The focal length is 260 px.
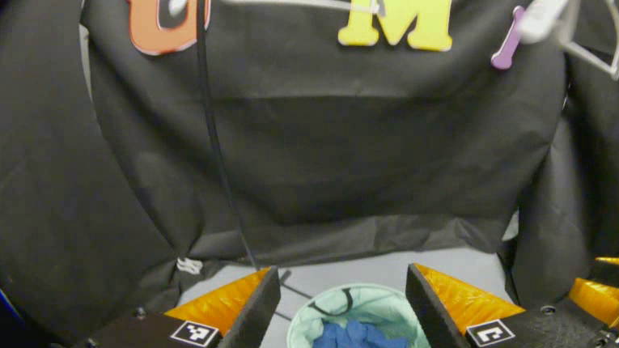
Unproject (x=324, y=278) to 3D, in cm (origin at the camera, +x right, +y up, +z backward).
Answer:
(5.0, -49.3, -99.1)

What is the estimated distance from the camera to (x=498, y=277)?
2.723 feet

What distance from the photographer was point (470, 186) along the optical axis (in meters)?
0.796

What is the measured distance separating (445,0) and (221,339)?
2.622 ft

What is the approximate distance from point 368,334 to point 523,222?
2.685 feet

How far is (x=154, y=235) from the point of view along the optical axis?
85.6 centimetres

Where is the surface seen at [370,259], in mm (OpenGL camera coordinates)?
(253, -421, -1036)

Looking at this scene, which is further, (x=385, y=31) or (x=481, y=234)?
(x=481, y=234)

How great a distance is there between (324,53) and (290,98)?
0.509 feet

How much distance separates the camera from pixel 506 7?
447 mm

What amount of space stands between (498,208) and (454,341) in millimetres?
1014

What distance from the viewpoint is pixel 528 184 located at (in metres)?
0.756

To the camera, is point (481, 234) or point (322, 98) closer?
point (322, 98)

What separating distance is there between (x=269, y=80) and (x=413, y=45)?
1.259 ft

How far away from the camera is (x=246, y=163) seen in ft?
2.493

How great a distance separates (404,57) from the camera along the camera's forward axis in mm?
568

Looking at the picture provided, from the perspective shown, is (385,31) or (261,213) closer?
(385,31)

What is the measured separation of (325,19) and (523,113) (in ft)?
2.359

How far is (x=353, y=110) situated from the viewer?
65.6 centimetres

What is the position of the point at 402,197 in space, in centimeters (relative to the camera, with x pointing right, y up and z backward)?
(32.9, -10.0, -87.7)

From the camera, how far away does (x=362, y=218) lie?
94.2cm
